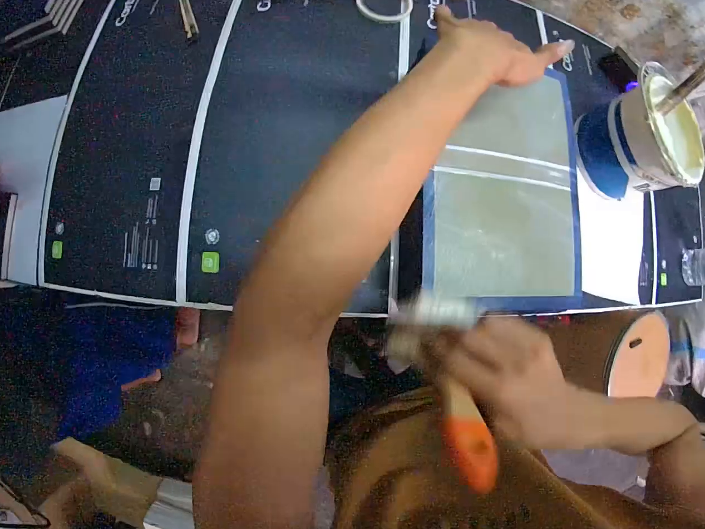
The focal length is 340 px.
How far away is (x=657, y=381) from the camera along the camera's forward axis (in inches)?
31.96

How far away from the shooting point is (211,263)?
0.41 meters

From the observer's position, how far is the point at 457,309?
1.045ft

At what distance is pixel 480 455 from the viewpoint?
0.20 m

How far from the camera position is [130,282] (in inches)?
16.03

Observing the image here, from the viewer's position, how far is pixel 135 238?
41.0cm

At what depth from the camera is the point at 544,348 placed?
0.20 meters
